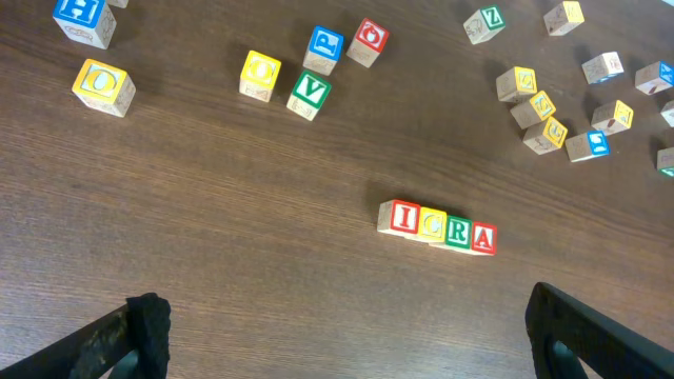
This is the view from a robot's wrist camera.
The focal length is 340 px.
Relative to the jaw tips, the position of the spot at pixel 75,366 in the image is lower.
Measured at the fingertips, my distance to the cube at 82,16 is 320 millimeters.
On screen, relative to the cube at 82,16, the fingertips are lower.
